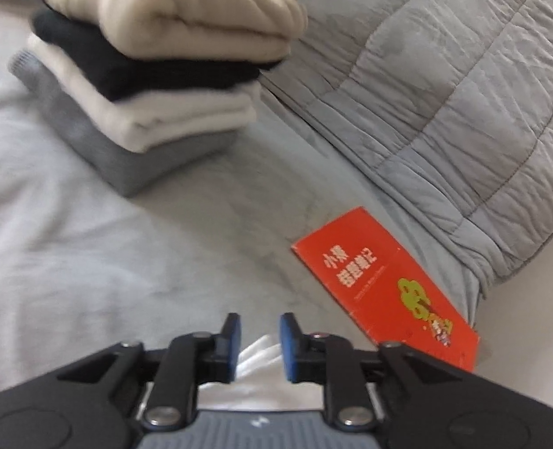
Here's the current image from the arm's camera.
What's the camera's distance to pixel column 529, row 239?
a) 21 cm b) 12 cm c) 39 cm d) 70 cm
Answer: c) 39 cm
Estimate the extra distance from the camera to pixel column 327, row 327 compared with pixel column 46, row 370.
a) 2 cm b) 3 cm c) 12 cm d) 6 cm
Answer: c) 12 cm
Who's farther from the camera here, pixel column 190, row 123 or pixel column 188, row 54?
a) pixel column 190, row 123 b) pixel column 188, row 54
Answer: a) pixel column 190, row 123
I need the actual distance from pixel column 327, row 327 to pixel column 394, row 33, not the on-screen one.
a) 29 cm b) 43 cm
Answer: b) 43 cm
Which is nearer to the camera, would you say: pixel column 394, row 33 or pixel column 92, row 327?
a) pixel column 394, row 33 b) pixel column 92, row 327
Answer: b) pixel column 92, row 327
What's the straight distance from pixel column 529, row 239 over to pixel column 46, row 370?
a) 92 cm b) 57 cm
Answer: b) 57 cm
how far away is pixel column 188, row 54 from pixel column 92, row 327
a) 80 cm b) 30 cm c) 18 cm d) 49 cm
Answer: c) 18 cm
